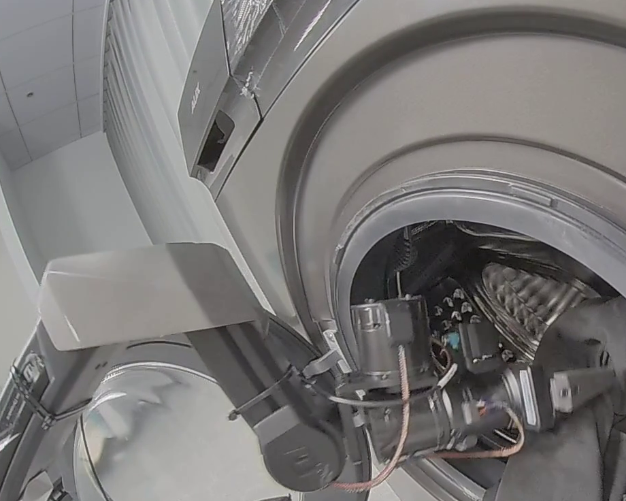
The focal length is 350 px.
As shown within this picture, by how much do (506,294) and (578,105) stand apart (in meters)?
0.46

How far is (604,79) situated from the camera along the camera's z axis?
0.289 ft

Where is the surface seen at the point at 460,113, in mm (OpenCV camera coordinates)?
(60, -63, 146)

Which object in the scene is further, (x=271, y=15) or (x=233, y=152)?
(x=233, y=152)

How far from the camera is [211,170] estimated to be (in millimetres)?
410

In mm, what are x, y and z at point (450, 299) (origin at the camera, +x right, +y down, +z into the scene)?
(229, 81, 570)

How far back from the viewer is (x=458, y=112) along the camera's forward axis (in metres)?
0.15

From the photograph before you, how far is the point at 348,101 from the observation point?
0.20 meters

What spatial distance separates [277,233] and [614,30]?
0.29 m

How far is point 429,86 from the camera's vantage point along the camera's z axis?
152mm

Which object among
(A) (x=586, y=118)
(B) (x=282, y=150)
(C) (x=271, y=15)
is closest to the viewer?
(A) (x=586, y=118)

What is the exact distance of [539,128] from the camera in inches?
4.63

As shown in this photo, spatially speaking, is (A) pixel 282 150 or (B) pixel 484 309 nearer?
(A) pixel 282 150

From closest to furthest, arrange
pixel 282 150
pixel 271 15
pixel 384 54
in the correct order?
pixel 384 54
pixel 271 15
pixel 282 150

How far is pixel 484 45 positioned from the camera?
0.12 metres

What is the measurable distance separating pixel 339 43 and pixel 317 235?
0.15 m

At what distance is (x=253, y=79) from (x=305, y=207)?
0.10 meters

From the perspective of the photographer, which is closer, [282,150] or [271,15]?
[271,15]

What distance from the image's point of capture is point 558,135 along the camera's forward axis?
0.11 meters

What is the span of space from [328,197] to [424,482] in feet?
1.17

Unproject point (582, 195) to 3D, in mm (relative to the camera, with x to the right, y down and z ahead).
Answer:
(101, -27, 112)

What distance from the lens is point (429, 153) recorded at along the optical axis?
172 mm

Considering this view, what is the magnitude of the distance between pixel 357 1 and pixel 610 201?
143 mm
